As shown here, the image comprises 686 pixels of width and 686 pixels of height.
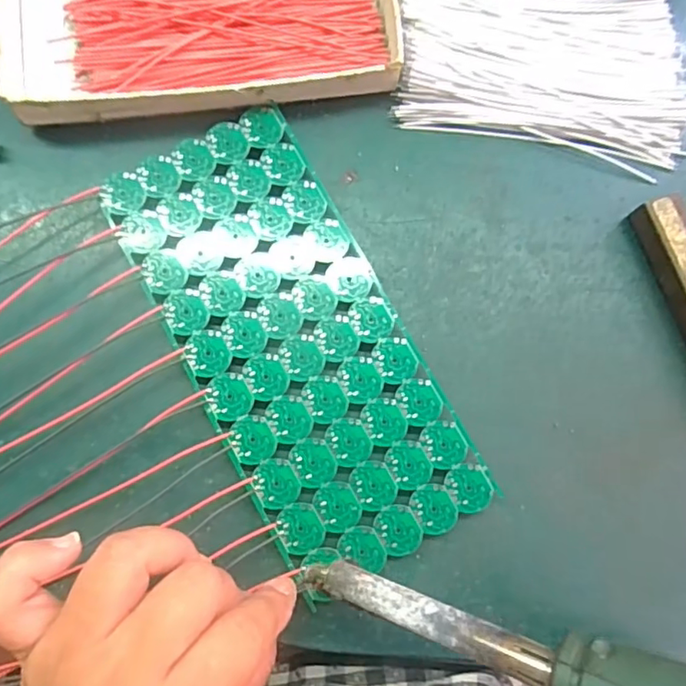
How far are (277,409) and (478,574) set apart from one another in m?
0.118

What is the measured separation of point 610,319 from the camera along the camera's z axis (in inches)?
11.17

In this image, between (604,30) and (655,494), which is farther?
(604,30)

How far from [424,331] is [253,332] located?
82 mm

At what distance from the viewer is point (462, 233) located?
0.941 feet

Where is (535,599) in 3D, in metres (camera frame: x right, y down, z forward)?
(0.087, 0.116, 0.255)

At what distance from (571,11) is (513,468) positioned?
239 mm

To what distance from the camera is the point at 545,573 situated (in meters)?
0.258

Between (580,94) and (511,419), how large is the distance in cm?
16.9

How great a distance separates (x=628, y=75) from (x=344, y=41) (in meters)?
0.146

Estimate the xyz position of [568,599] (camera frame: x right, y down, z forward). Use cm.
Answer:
(10.3, 11.7, 25.6)

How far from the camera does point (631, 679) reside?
0.159 meters

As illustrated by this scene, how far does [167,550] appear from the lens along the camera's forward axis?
204 mm

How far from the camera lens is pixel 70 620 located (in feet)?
0.613

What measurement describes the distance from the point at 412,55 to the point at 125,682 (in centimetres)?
28.9

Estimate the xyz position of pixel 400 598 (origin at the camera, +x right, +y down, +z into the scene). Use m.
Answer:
(0.021, 0.092, 0.202)

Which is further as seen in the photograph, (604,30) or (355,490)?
(604,30)

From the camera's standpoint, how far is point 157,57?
27.4cm

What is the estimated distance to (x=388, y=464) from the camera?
0.255 m

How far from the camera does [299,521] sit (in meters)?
0.248

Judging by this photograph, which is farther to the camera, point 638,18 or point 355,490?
point 638,18
